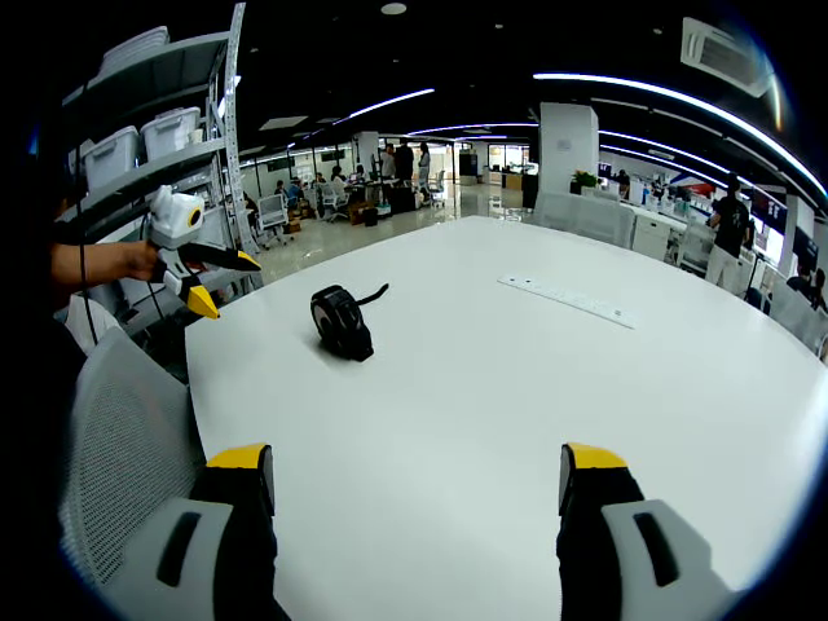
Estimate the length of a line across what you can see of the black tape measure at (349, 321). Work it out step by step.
Actual size ≈ 8.6 cm
Endpoints: (349, 294), (349, 359)
Size in pixels = 359 − 294 = 65 px
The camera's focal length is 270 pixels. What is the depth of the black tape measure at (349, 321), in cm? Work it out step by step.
Distance from the camera = focal length × actual size / size in pixels = 270 × 8.6 / 65 = 35.7 cm
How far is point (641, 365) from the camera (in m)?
0.296
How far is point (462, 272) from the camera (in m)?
0.592
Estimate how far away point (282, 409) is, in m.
0.284
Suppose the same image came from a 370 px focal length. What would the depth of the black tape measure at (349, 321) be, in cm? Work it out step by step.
Distance from the camera = focal length × actual size / size in pixels = 370 × 8.6 / 65 = 49.0 cm
